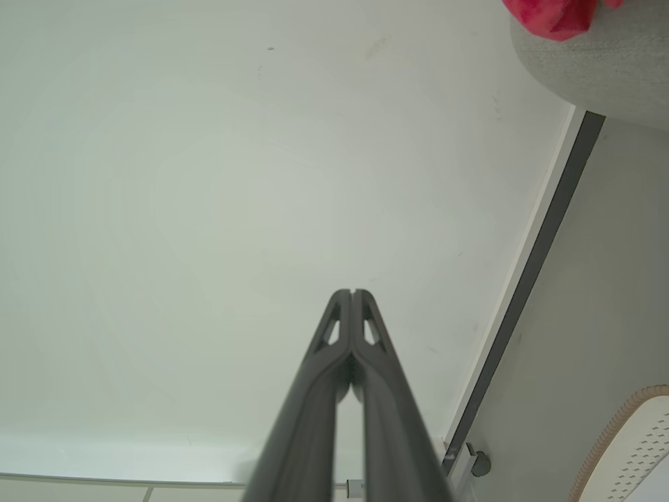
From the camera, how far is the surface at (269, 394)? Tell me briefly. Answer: About 90.3 centimeters.
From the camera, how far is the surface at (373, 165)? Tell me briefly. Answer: About 63.0 centimeters.
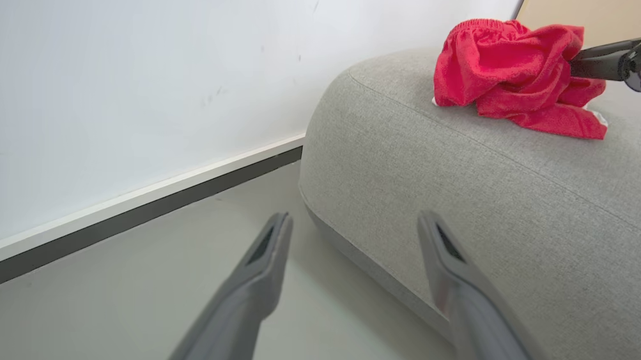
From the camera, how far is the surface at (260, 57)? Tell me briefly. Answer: About 58.2 centimeters.
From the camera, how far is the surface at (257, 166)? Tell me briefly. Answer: About 71.7 centimeters.
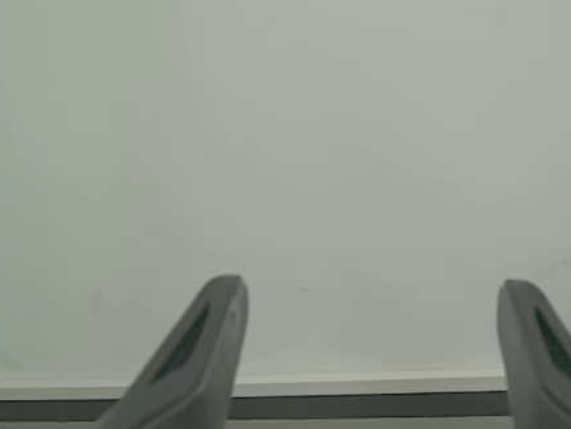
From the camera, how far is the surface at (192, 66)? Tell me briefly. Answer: About 67.8 centimeters.
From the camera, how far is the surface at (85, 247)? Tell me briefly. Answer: About 81.1 centimeters.
